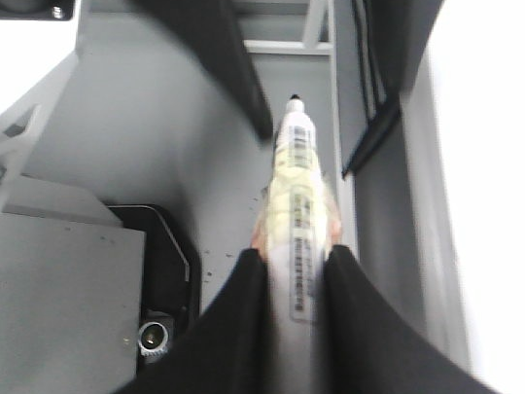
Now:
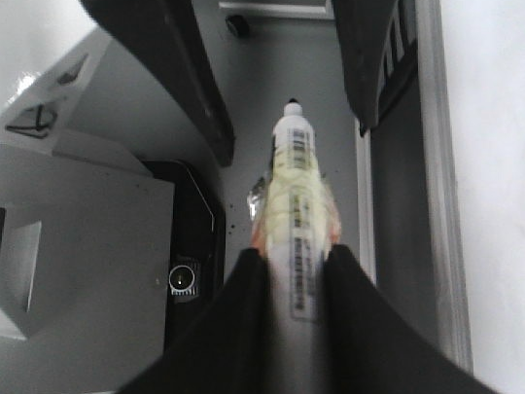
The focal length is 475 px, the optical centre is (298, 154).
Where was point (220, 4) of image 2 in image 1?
hidden
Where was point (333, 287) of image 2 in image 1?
on the gripper
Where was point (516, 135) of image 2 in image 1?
out of view
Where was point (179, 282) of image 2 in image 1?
[150, 341]
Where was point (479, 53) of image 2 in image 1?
[475, 103]
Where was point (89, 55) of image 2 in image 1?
[40, 104]
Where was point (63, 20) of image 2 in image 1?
[10, 68]
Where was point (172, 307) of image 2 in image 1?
[143, 369]
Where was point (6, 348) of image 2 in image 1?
out of view
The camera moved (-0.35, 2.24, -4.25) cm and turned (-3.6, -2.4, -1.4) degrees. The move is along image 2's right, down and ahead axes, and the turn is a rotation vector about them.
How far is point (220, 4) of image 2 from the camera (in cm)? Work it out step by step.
Same point in image 1: hidden, so can't triangulate
Depth ≈ 125.3 cm
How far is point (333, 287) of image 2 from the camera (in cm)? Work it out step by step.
Same point in image 1: it moves with the camera, so can't triangulate
Depth ≈ 9.6 cm
